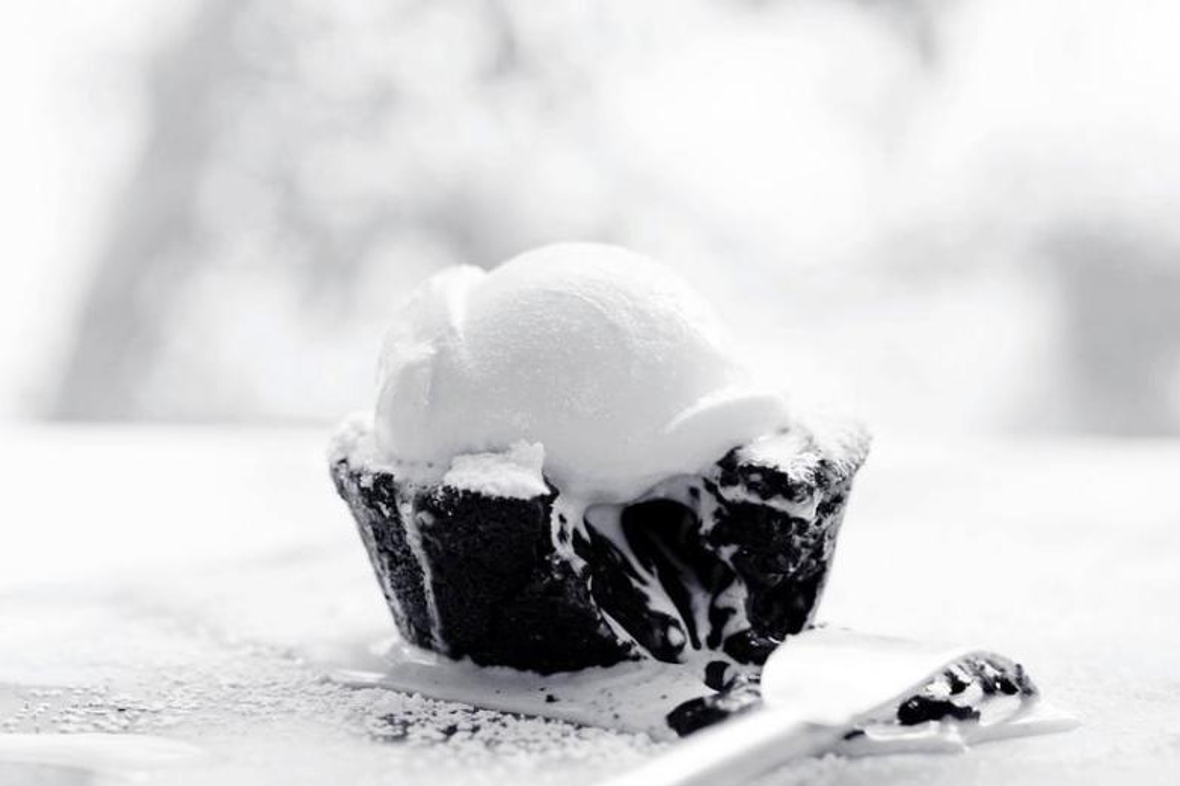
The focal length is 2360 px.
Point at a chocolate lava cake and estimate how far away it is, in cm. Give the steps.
Position in the image: (607, 557)
Endpoints: (376, 561), (833, 548)
Size in pixels = sqrt((833 - 376)^2 + (561 - 548)^2) = 457 px
True size: about 6.4 cm
Distance from the camera = focal length * true size / size in pixels = 2360 * 6.4 / 457 = 33.1 cm
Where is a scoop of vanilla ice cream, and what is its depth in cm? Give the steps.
Position in the image: (568, 373)
Endpoints: (384, 355), (782, 400)
Size in pixels = sqrt((782 - 384)^2 + (400 - 355)^2) = 401 px
True size: about 5.7 cm
Distance from the camera = focal length * true size / size in pixels = 2360 * 5.7 / 401 = 33.5 cm
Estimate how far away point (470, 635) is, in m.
0.332
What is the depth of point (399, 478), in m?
0.331
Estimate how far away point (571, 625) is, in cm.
32.5
